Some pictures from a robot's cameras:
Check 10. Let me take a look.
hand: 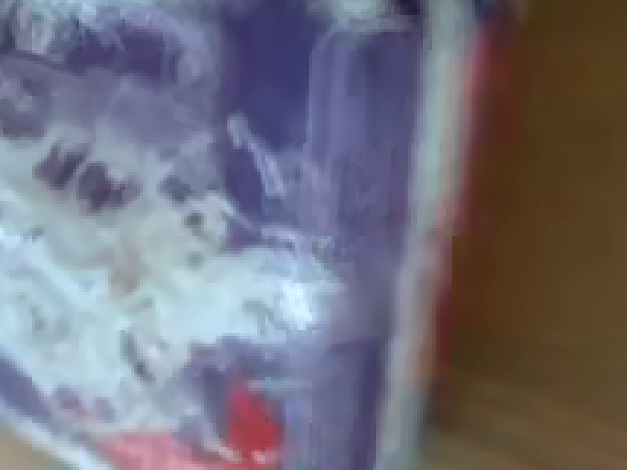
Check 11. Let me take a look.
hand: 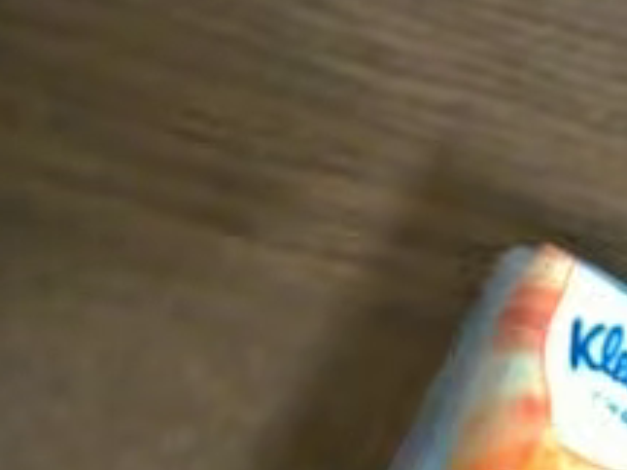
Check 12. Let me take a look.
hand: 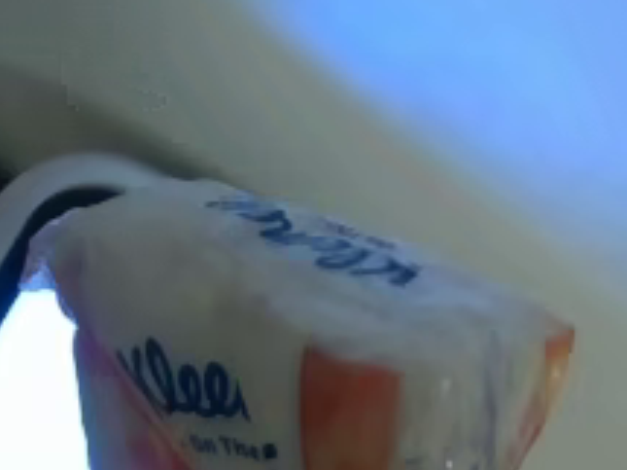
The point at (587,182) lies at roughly 7.5 inches from the camera.
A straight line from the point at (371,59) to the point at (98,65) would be 2.8 inches long.
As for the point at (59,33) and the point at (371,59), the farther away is the point at (59,33).
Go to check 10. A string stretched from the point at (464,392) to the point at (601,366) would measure 1.4 inches.
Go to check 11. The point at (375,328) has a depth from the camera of 6.6 inches.
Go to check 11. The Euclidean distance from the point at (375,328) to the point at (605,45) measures 2.7 inches.
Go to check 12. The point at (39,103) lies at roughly 9.8 inches from the camera.
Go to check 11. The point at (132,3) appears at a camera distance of 6.8 inches.
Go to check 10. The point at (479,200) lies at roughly 7.8 inches from the camera.
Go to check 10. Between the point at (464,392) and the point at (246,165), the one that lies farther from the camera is the point at (464,392).
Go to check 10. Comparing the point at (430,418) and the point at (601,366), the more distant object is the point at (430,418).
